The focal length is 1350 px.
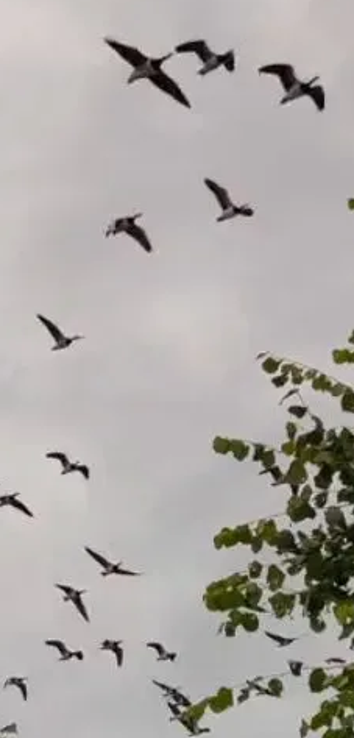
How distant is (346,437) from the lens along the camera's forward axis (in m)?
9.82

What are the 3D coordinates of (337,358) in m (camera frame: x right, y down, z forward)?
(1.28, -0.09, 10.78)

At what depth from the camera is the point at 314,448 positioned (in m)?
9.74

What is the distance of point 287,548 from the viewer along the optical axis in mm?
9337

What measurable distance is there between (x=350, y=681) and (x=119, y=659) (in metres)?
23.8

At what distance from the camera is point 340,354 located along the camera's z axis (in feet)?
35.4

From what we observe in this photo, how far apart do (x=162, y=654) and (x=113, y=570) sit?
214 cm

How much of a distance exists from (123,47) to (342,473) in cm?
1201

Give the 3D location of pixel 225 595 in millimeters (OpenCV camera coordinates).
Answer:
(308, 1446, 8625)

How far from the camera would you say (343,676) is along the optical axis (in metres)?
7.68

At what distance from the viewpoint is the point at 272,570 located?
29.1 feet

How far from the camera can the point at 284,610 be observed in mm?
8866

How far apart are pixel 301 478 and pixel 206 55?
1215 cm

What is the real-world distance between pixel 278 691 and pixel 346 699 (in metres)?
0.88

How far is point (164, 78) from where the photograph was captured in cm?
2010

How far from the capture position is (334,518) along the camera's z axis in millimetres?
9325

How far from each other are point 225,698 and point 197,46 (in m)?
14.0

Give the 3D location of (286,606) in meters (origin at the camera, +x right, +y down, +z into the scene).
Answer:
(0.71, 1.55, 8.86)
